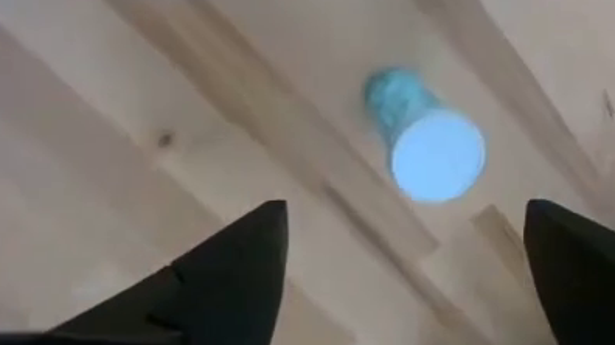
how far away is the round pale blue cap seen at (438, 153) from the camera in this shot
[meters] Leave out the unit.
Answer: 0.139
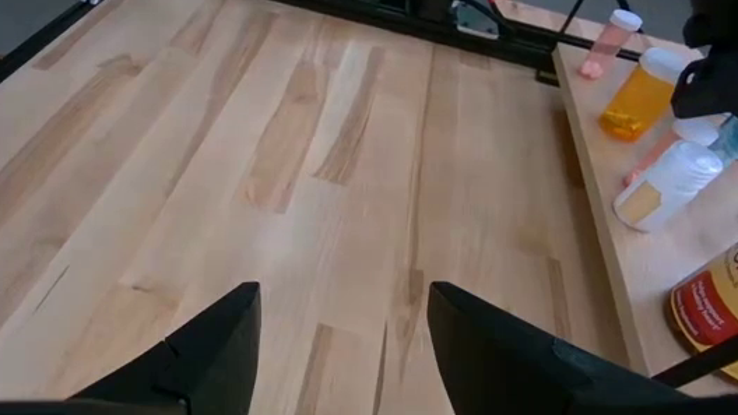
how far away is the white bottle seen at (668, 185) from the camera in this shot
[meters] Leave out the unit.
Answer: 0.301
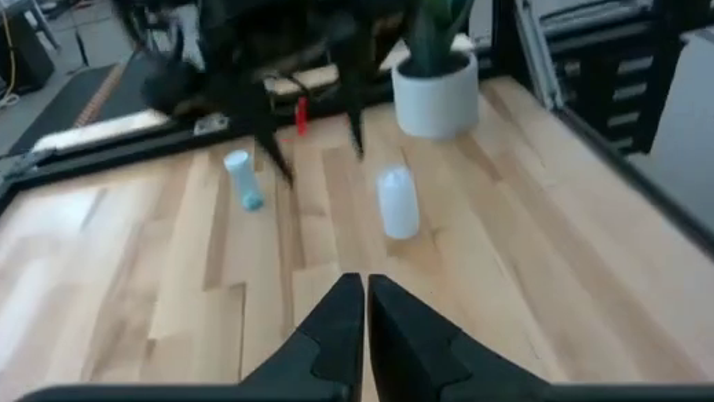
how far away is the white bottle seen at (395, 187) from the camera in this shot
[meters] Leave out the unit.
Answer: 0.378
